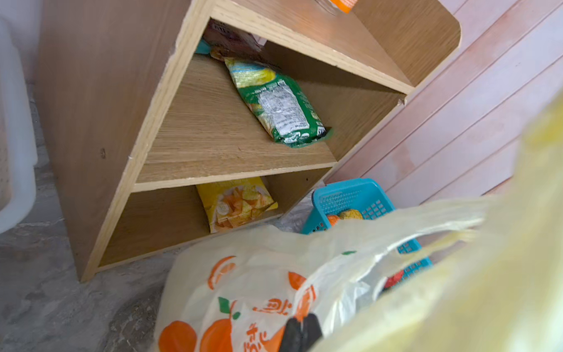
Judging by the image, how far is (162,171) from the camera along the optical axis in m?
0.248

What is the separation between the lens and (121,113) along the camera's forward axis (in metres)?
0.201

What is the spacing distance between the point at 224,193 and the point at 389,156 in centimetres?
42.9

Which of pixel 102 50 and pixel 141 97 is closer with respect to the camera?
pixel 141 97

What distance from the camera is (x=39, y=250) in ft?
1.042

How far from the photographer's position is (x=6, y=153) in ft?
0.870

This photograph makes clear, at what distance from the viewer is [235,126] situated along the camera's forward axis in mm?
342

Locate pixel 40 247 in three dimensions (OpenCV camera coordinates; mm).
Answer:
(-257, 71, 320)

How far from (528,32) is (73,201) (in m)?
0.747

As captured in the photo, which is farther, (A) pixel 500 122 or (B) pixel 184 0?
(A) pixel 500 122

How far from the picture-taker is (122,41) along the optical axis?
189 millimetres

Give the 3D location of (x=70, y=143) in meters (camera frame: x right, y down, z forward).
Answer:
(-0.211, -0.031, 0.297)

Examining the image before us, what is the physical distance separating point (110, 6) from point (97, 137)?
9.6cm

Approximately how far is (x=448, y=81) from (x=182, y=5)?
60.8cm

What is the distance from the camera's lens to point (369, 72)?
0.860ft

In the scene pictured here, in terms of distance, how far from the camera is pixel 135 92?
0.183m

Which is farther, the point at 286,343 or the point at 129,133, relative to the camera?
the point at 129,133
